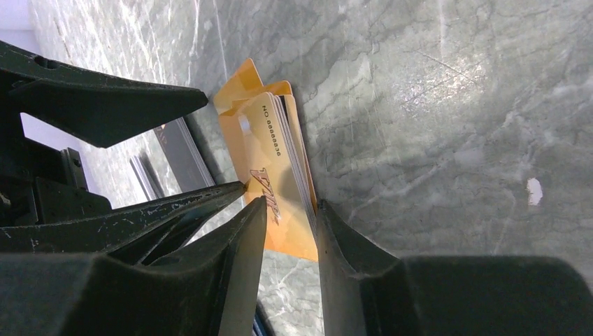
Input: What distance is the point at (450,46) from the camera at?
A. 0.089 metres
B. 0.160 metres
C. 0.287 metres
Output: A. 0.089 metres
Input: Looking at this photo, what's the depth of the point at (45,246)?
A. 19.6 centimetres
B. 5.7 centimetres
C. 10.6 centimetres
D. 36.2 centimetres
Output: C. 10.6 centimetres
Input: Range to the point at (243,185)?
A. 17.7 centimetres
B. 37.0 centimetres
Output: A. 17.7 centimetres
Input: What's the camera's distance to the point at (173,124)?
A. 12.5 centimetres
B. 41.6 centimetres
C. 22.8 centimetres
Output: C. 22.8 centimetres
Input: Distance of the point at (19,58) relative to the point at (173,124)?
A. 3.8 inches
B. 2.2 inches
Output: A. 3.8 inches
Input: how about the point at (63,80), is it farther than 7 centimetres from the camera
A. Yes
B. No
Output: A. Yes
